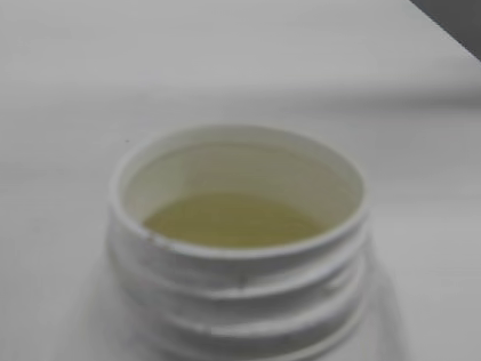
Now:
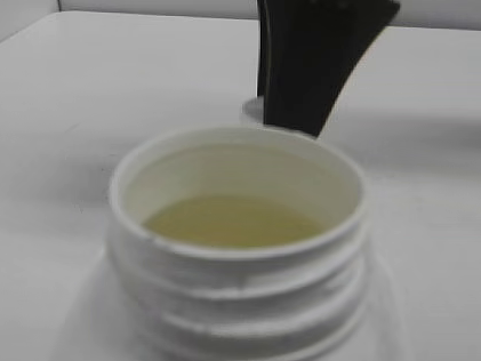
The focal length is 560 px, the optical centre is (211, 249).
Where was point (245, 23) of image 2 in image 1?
out of view
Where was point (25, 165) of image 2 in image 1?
out of view
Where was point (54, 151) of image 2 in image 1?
out of view
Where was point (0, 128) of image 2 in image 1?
out of view
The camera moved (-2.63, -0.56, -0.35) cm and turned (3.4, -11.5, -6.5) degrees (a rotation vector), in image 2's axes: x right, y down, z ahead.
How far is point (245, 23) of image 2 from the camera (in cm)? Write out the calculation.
Same point in image 1: out of view, so can't triangulate
Depth ~ 50.6 cm
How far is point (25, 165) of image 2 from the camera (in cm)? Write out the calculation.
Same point in image 1: out of view, so can't triangulate
Depth ~ 31.4 cm
